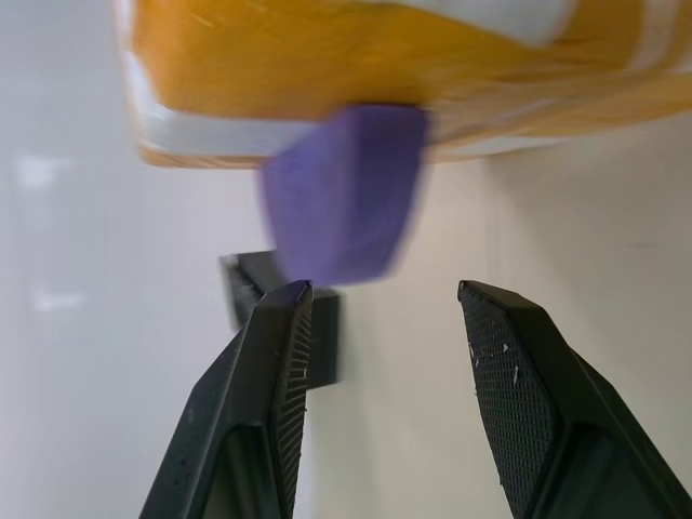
<question>Give the depth of the spot at pixel (493, 451) relative to the camera.
A: 5.1 centimetres
B: 8.0 centimetres
C: 12.4 centimetres</question>
<answer>B</answer>
<question>Please report the distance between the lens and the spot at pixel (482, 17).
A: 6.0 centimetres
B: 9.7 centimetres</question>
<answer>A</answer>
<question>Determine the distance from the spot at pixel (482, 17) to the spot at pixel (521, 313).
A: 2.9 centimetres
B: 1.8 centimetres
C: 8.1 centimetres
D: 4.9 centimetres</question>
<answer>D</answer>
<question>At what distance from the camera does the spot at pixel (293, 451) appear?
A: 13.5 centimetres
B: 7.1 centimetres
C: 25.9 centimetres</question>
<answer>B</answer>
<question>How much is the distance from the spot at pixel (293, 451) to the spot at pixel (280, 291)?
A: 1.4 centimetres
B: 3.0 centimetres
C: 6.3 centimetres</question>
<answer>B</answer>
<question>Does the spot at pixel (280, 291) sit beyond the 11 centimetres mark from the camera?
A: Yes
B: No</question>
<answer>B</answer>
<question>What is the distance between the camera and the spot at pixel (521, 313)?
A: 7.7 centimetres
B: 4.7 centimetres</question>
<answer>A</answer>
